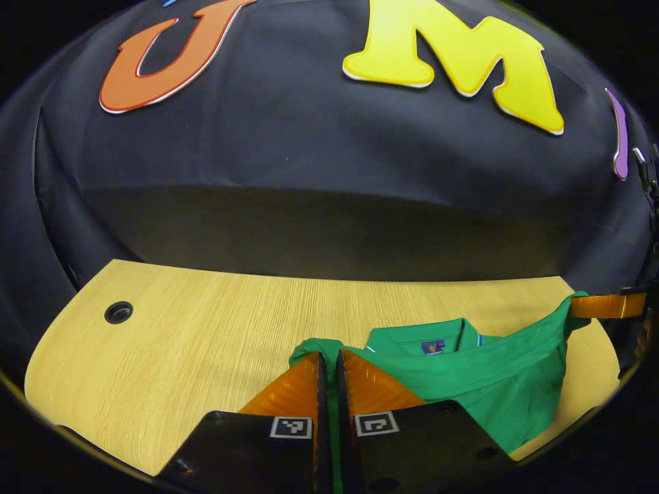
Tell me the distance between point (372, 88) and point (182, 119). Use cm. ~20.5 centimeters
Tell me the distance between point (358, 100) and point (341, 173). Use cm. ~8.9 centimeters
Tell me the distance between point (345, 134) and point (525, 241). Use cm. ~35.4 centimeters
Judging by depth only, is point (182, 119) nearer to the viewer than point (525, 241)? Yes.
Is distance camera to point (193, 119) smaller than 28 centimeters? Yes.
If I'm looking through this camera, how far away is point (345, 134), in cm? Maybe 18.7 centimeters.
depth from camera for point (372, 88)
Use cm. Roughly 15.6 centimeters.
